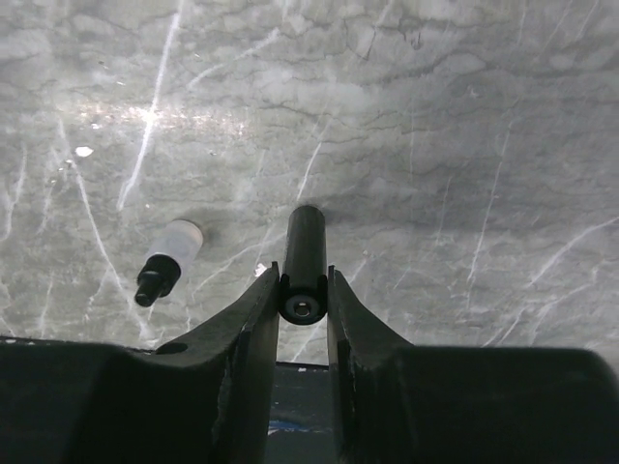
(1) the small black cylinder at (304,275) how wide
In centimeters, please.
Solution: 1.7 cm.
